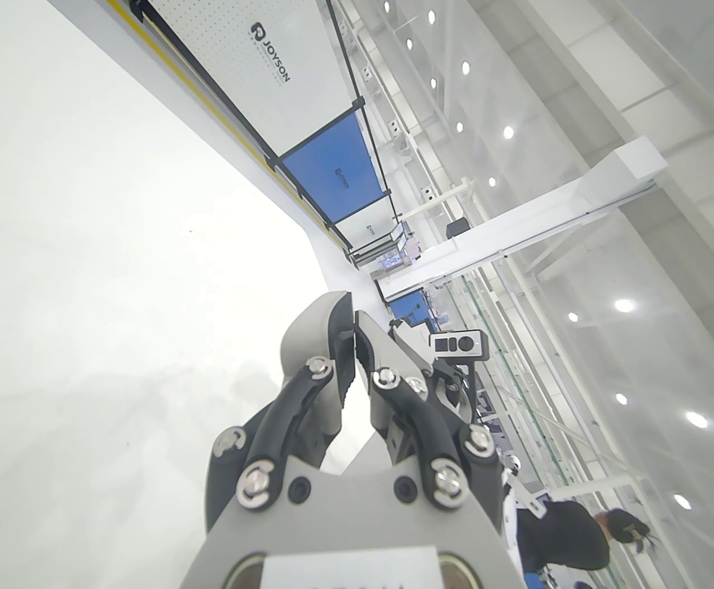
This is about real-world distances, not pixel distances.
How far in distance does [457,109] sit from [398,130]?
925 millimetres

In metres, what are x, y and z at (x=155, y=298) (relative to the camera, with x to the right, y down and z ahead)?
(-0.184, -0.012, 0.244)

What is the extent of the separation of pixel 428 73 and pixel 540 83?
2548 mm

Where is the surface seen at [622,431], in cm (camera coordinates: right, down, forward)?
(375.1, 164.9, 329.1)

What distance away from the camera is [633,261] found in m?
2.374

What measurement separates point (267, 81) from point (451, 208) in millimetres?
3557

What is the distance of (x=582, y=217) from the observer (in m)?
2.207

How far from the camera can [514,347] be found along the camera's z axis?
4.678 m

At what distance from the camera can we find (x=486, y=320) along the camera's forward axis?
4830mm

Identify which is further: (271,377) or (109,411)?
(271,377)

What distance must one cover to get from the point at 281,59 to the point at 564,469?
640.3cm

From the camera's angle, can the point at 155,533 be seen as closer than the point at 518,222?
Yes

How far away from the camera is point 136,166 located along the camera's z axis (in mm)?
279

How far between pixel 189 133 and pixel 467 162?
189.94 inches

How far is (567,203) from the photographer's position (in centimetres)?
225.9

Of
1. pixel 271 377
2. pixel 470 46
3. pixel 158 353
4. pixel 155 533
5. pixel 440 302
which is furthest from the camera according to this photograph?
pixel 440 302

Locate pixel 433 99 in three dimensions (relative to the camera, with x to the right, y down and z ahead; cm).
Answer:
(150.0, -369.8, 441.5)

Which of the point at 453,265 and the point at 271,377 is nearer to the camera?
the point at 271,377

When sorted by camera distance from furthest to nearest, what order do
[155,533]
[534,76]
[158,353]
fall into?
[534,76]
[158,353]
[155,533]

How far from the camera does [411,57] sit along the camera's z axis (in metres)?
4.321

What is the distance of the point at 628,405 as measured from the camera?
3.084 m

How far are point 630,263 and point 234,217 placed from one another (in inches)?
141.74

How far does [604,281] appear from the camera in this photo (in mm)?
2828
